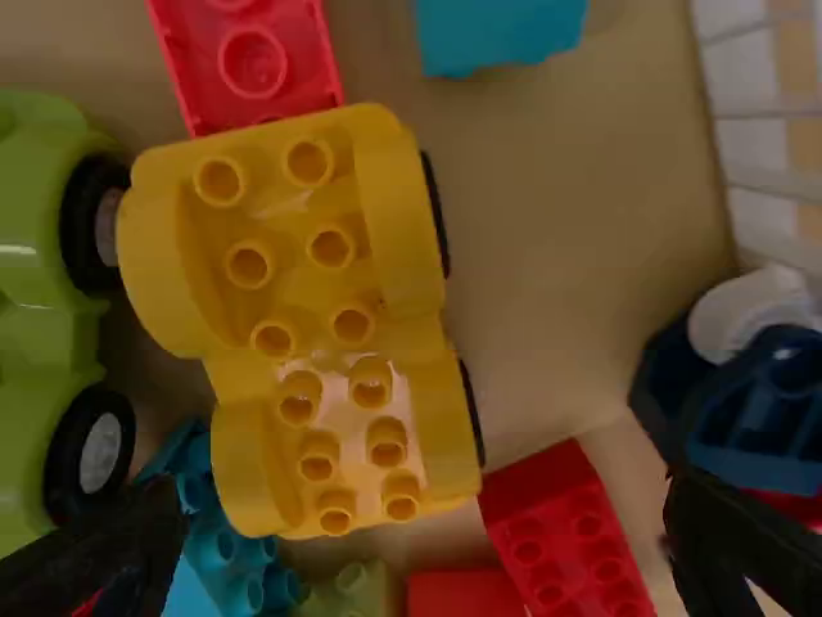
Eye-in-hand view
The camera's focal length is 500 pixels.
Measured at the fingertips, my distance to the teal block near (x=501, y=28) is 9.1 cm.
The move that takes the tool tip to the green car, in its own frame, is 7.7 cm left, 2.6 cm up and 1.5 cm forward.
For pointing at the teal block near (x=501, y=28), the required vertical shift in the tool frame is up.
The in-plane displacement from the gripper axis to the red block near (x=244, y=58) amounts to 3.6 cm left and 7.5 cm up.
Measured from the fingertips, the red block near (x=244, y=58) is 9.3 cm away.
